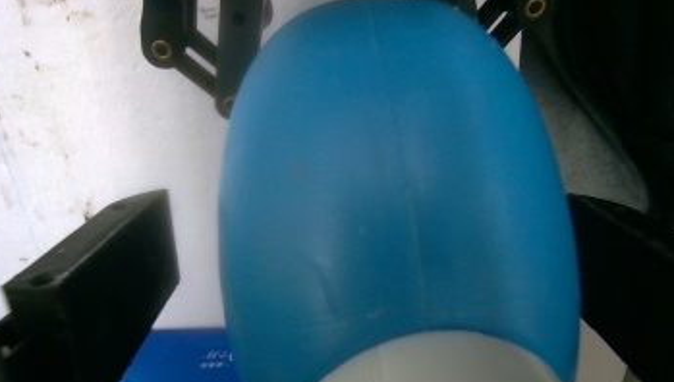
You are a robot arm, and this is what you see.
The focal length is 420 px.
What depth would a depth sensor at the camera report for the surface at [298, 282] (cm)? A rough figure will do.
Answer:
6
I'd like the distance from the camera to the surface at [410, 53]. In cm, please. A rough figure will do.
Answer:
7
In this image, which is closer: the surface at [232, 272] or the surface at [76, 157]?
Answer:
surface at [232, 272]
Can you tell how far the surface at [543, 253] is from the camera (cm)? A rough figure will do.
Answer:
6
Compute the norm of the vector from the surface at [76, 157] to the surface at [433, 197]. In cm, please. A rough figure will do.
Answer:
25
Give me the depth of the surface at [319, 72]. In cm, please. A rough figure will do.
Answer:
7
